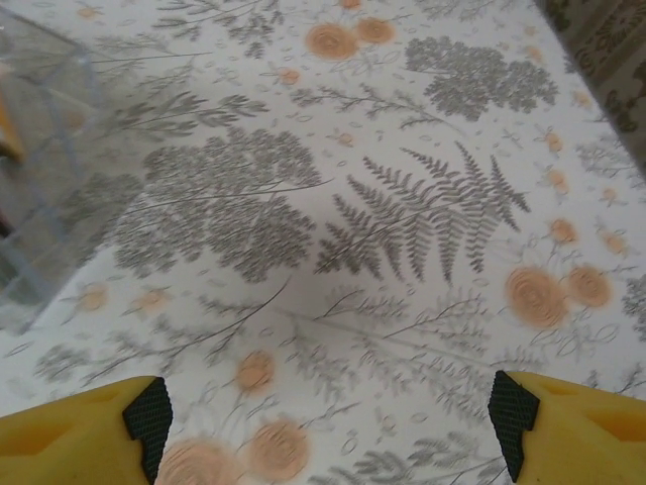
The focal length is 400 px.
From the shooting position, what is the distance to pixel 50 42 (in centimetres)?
26.6

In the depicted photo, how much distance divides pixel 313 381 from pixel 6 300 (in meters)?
0.161

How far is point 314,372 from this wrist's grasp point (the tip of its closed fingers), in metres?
0.118

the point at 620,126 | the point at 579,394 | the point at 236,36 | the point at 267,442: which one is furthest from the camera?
the point at 620,126

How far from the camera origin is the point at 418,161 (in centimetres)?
27.4

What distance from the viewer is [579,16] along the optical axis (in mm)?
401

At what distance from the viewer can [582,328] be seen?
0.240 meters

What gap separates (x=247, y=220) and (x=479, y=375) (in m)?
0.160

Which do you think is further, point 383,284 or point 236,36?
point 236,36

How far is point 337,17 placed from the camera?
0.321 meters

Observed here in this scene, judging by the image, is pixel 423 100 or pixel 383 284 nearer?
pixel 383 284

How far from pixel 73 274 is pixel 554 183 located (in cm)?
31.7

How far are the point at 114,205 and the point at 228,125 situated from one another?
0.088 meters

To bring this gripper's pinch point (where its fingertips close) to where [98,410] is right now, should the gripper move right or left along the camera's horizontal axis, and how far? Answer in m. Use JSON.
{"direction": "left", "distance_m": 0.044}

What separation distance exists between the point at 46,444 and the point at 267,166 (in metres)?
0.201

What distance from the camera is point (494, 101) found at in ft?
1.016

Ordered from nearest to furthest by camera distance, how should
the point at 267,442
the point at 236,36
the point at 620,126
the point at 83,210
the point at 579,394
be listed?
the point at 579,394, the point at 267,442, the point at 83,210, the point at 236,36, the point at 620,126

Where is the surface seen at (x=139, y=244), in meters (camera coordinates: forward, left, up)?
(0.220, 0.104, -0.001)

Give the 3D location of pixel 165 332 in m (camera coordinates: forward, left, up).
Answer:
(0.203, 0.083, -0.047)

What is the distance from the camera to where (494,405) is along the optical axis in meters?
0.093

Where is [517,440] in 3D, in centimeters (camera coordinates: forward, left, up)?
(8.3, -4.1, -4.2)

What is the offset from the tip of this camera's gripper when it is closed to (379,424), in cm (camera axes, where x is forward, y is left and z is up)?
(10.8, -2.6, -5.8)

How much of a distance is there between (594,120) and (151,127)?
0.339 m

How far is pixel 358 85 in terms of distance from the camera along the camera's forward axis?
0.294 m

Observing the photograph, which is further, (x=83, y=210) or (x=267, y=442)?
(x=83, y=210)

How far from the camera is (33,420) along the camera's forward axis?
7.1cm

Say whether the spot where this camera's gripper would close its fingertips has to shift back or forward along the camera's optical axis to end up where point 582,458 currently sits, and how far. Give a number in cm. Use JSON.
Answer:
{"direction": "back", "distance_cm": 3.0}
